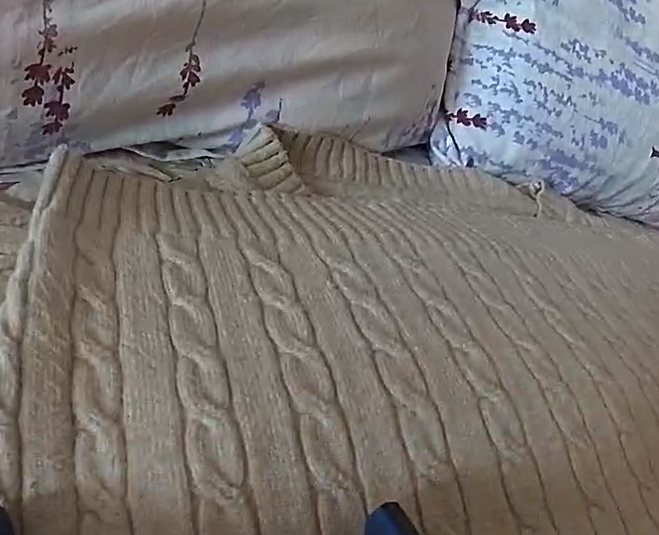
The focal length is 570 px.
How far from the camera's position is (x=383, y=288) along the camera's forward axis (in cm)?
18.0

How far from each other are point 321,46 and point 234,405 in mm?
177

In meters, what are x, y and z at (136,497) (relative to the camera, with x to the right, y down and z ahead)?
(-0.037, 0.045, 0.101)

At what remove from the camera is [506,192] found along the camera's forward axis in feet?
1.067

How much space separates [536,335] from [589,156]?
0.661 feet

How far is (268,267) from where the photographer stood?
0.172 metres

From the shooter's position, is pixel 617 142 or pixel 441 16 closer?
pixel 441 16

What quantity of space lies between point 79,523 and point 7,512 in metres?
0.015

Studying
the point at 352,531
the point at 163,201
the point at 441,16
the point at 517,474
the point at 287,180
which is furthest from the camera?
the point at 441,16

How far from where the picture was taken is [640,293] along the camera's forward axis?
0.264 metres

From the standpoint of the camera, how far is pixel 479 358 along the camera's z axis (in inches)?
6.53

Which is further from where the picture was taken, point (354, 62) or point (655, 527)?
point (354, 62)

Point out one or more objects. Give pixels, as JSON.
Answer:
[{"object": "beige cable-knit sweater", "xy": [288, 434]}]

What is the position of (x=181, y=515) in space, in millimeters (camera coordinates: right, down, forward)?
(-28, 48, 101)

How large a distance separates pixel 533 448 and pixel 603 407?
43 millimetres

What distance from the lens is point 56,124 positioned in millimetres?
202

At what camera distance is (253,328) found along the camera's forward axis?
0.148m

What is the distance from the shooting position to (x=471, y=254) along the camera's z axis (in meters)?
0.220
